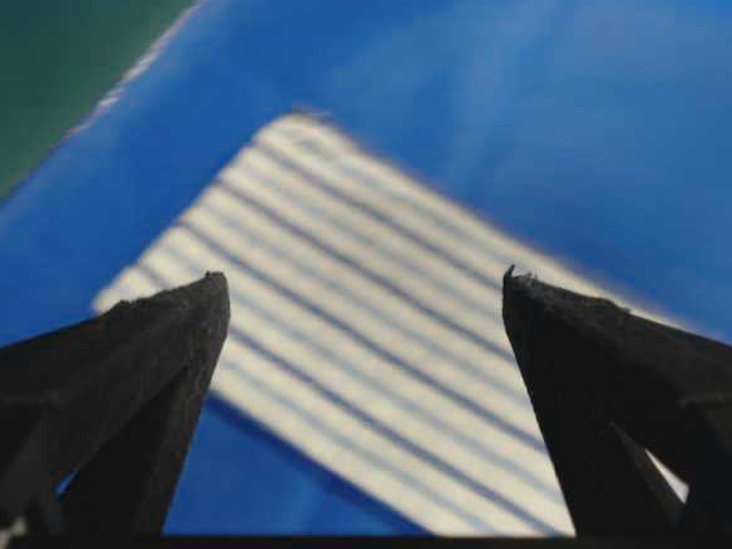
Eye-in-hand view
### How much further from the lens than pixel (x=208, y=429) is pixel (x=346, y=47)? (in centimetres)
11.6

